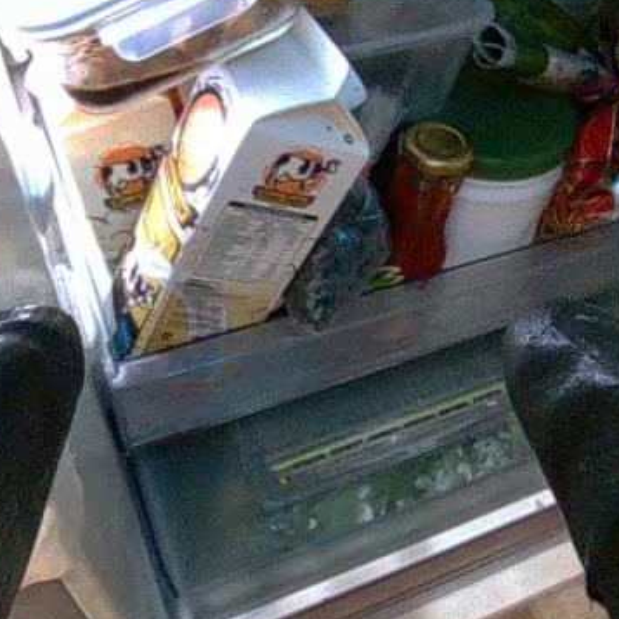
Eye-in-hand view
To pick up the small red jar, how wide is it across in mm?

Edge to edge, the small red jar spans 35mm.

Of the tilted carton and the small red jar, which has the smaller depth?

Weighing the tilted carton against the small red jar for camera distance, the nearer is the tilted carton.

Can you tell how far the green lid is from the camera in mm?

The distance from the camera to the green lid is 410mm.

